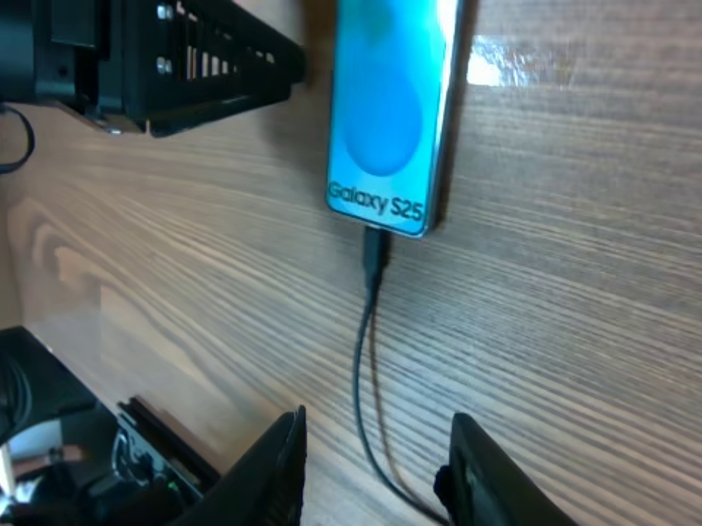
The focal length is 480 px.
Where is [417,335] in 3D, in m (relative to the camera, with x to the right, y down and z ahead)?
(0.036, 0.039, 0.253)

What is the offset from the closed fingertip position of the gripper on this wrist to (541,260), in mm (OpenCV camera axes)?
(77, -36, 104)

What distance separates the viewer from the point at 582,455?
20.4 cm

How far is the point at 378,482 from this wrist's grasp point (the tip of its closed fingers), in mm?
230

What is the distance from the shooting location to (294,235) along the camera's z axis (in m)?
0.30

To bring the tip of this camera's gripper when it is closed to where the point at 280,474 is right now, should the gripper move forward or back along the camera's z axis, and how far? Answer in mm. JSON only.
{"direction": "back", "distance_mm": 21}

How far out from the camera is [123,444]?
52.0 centimetres

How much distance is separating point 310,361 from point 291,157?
0.13 meters

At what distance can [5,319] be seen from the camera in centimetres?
78.8

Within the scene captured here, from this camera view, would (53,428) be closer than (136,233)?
No

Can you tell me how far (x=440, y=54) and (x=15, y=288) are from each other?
0.83 meters

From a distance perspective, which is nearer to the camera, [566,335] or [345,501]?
[566,335]

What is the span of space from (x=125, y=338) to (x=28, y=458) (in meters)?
2.23

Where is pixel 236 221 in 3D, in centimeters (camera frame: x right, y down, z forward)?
(-8.1, -3.0, 34.2)

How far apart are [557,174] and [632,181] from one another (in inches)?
1.10

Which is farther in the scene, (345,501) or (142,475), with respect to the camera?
(142,475)

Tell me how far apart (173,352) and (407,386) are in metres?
0.28

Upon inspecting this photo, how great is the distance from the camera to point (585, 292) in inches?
7.45

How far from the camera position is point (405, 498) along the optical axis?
0.28 m

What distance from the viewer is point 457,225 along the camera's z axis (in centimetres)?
22.3

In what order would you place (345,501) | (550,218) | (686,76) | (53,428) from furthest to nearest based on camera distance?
(53,428)
(345,501)
(550,218)
(686,76)

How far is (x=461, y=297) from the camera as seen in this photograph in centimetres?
23.0

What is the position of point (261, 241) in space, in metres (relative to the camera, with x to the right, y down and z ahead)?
(-0.061, -0.015, 0.328)

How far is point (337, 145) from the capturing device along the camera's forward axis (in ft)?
0.83

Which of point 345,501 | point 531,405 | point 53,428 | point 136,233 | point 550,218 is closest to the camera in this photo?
point 550,218

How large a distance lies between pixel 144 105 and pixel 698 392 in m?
0.24

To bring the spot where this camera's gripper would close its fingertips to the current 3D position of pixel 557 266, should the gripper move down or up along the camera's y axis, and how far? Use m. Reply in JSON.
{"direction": "up", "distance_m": 0.033}
